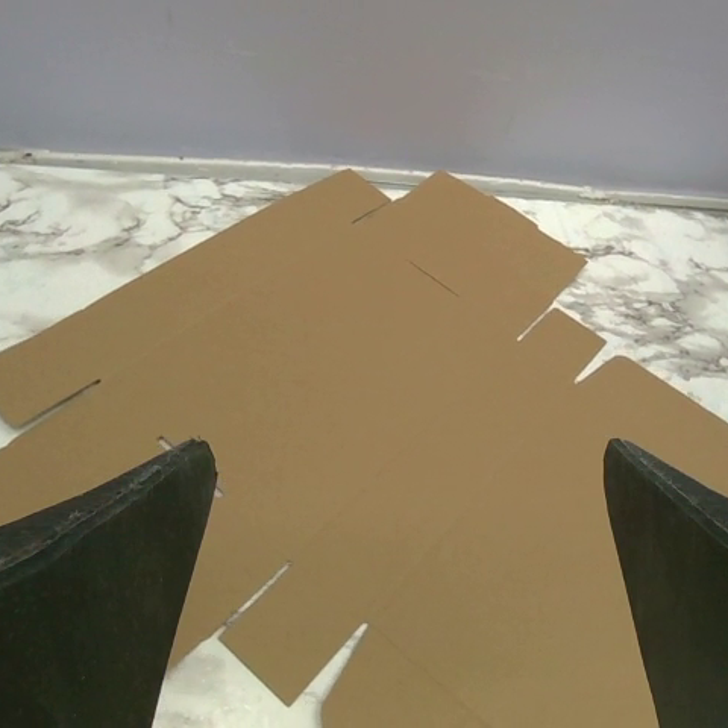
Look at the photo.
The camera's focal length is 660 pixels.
Estimate the distance between the fingertips and the cardboard at x=407, y=431. Measure in centimetres. 32.2 centimeters.
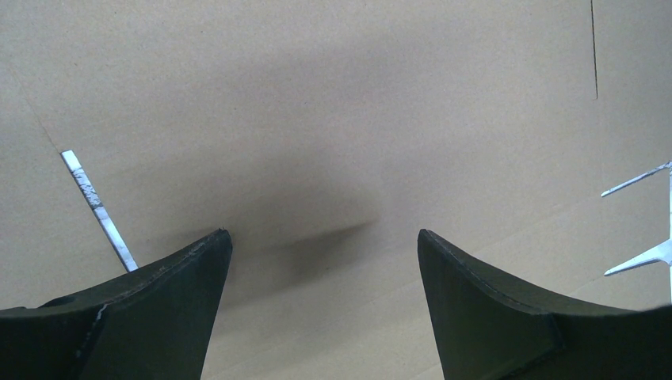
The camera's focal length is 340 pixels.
Estimate the distance between the fingertips and the cardboard at x=322, y=126. Measure in centimetres. 4.9 centimeters.
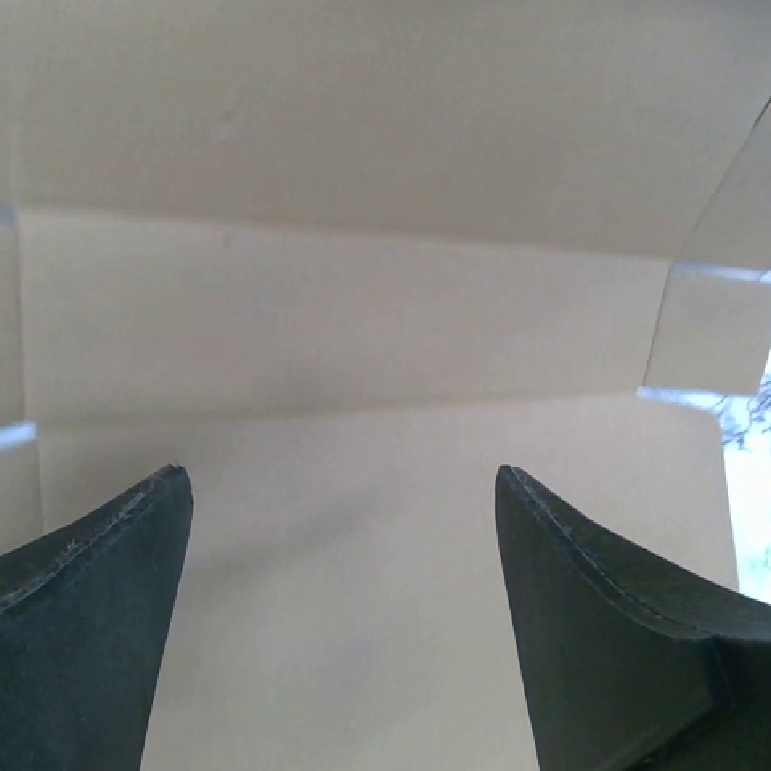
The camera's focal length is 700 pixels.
Estimate the distance between the fingertips and the paper box at x=341, y=285. Measure in centimetres. 8.6 centimeters.
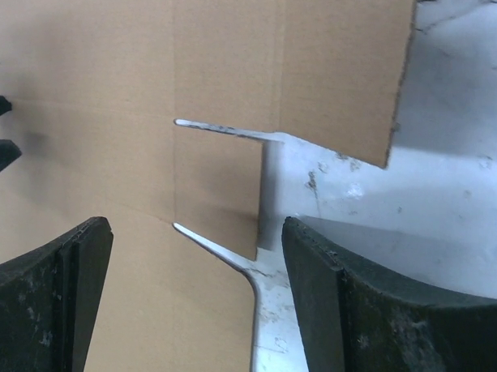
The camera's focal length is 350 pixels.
Estimate the distance between the fingertips and the cardboard at x=111, y=59. Measure in centimetres. 11.6 centimeters.
